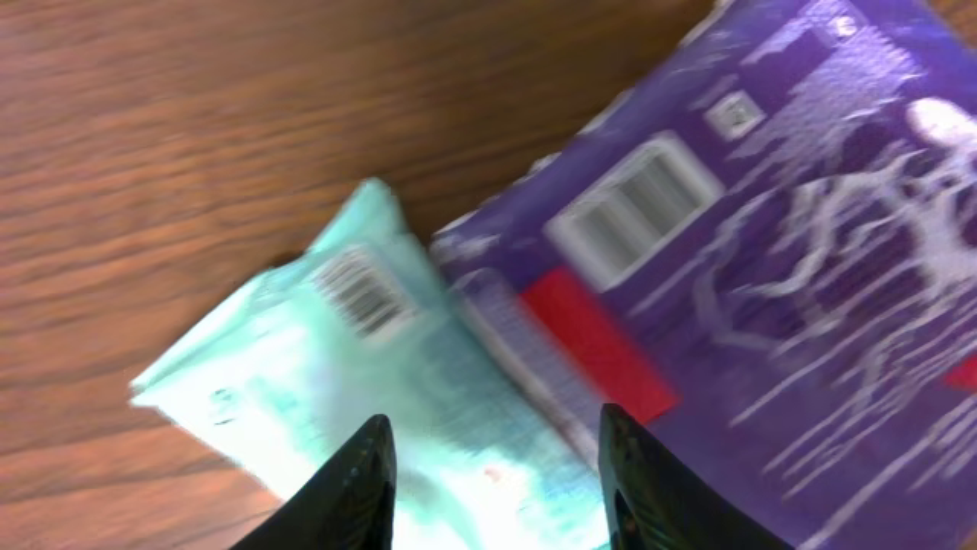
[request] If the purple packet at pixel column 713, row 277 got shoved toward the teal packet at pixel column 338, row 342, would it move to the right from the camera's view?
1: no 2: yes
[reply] 1
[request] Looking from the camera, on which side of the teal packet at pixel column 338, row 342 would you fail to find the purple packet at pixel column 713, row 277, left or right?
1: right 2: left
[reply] 2
